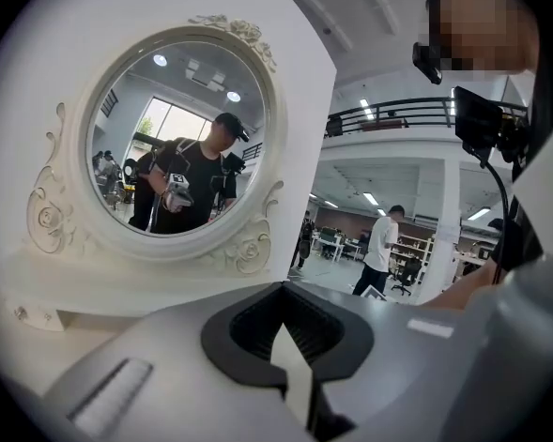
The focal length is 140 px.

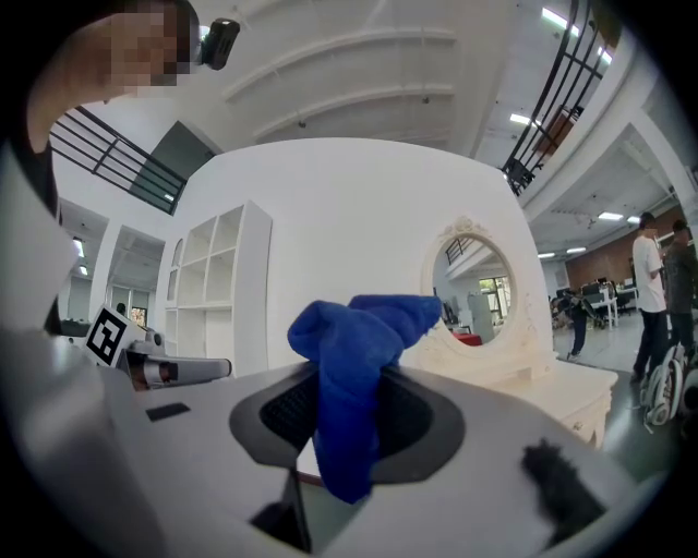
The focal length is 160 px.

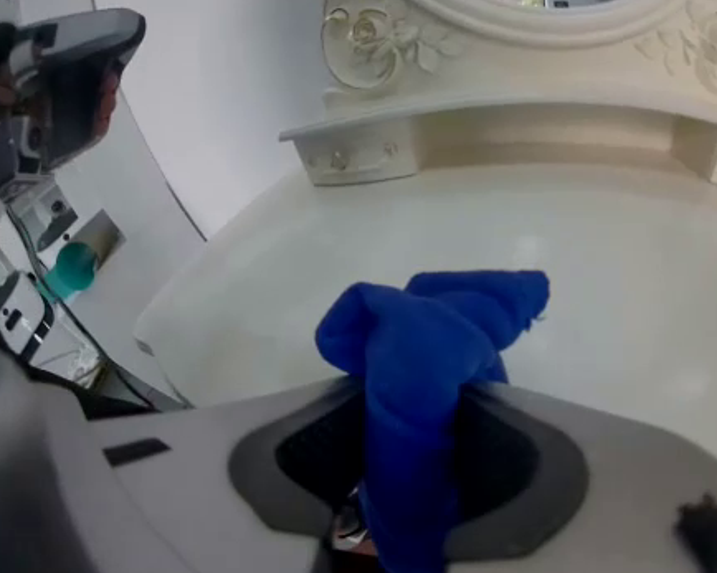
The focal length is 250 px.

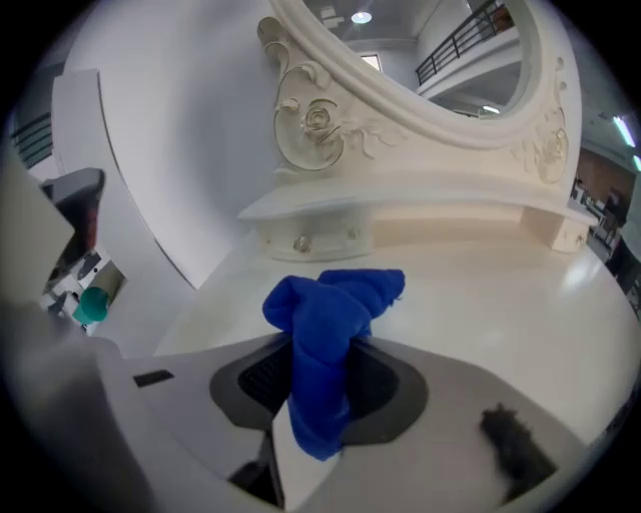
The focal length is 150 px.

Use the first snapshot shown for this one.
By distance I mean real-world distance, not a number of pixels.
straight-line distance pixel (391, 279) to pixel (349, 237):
2.08 m.
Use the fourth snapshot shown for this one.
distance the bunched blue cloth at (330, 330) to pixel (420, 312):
0.11 m.
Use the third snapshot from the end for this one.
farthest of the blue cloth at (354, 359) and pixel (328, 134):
Pixel (328, 134).
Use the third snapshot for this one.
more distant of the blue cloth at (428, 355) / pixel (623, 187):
Pixel (623, 187).
